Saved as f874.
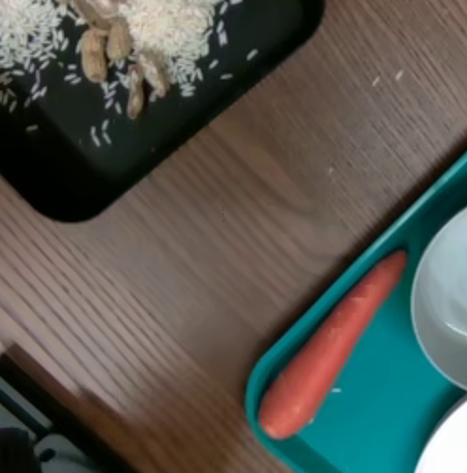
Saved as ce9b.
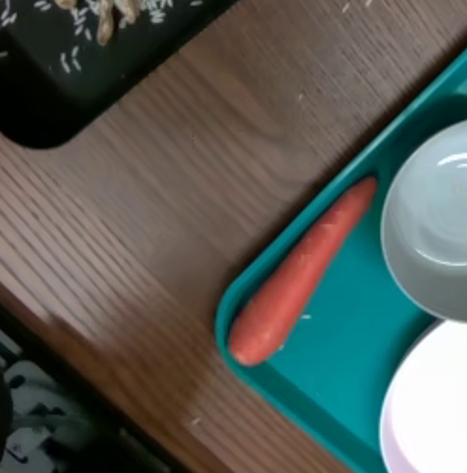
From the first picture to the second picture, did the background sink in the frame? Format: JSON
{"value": "no"}

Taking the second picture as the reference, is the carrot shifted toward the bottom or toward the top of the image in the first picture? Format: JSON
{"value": "toward the bottom"}

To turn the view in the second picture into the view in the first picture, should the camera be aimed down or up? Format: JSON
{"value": "up"}

